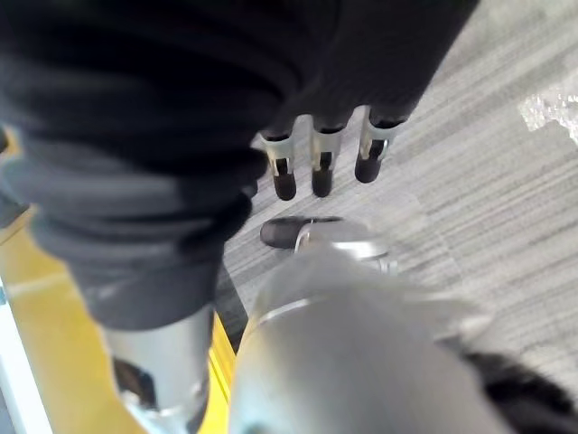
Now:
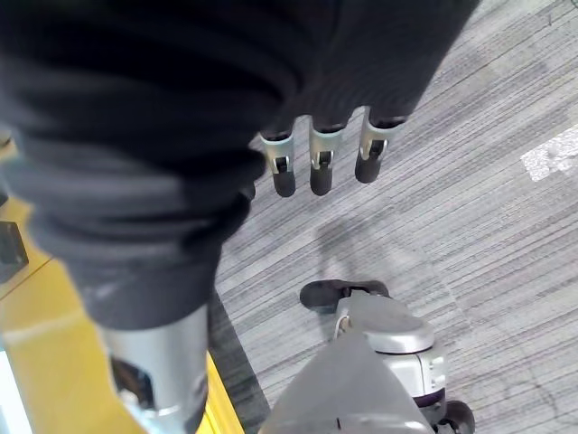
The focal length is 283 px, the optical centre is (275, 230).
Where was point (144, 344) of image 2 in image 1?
on the gripper
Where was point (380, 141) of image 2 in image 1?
on the gripper
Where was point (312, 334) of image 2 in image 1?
hidden
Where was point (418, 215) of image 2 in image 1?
[415, 167]
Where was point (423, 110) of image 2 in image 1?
hidden
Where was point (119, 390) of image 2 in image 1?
on the gripper
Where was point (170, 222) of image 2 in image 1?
on the gripper
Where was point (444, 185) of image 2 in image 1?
[442, 137]
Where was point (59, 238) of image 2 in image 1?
on the gripper
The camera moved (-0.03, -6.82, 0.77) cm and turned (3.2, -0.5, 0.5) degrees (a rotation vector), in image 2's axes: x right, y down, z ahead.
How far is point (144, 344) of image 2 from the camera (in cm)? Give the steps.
Match in image 1: it moves with the camera, so can't triangulate
Depth by eye ≈ 7.0 cm
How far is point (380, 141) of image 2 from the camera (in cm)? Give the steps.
Match in image 1: it moves with the camera, so can't triangulate
Depth by eye ≈ 15.1 cm
